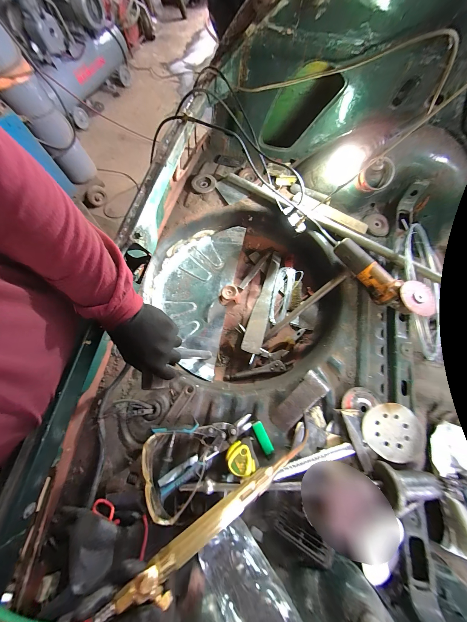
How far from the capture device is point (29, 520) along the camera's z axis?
303 millimetres

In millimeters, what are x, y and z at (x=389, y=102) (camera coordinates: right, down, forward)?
(430, -576, 599)

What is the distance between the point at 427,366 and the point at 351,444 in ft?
1.682

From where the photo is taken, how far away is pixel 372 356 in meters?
0.597

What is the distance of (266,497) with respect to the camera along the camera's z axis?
1.616 feet

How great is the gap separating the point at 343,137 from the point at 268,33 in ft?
1.061

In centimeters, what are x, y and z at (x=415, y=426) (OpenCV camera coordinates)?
(41.8, 26.5, 49.7)

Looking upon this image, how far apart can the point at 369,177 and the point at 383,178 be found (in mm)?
40

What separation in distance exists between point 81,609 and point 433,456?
977 mm

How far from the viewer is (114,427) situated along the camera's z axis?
53.2 centimetres

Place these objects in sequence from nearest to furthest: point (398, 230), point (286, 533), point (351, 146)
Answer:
1. point (286, 533)
2. point (351, 146)
3. point (398, 230)

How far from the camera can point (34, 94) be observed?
1264 mm

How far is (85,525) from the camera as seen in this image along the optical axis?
1.369 ft

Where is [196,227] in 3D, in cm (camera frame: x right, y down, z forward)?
(-13.6, -30.7, 80.2)

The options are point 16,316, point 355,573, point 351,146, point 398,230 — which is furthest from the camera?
point 398,230

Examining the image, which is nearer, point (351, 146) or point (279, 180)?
point (351, 146)

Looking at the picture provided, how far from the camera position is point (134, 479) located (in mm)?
480

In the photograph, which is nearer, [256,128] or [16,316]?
[16,316]

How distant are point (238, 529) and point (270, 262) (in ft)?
2.437

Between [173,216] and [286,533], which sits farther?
[173,216]

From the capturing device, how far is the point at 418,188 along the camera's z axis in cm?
68.2

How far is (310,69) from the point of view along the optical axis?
58.2cm

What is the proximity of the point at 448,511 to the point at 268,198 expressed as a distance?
1118 millimetres
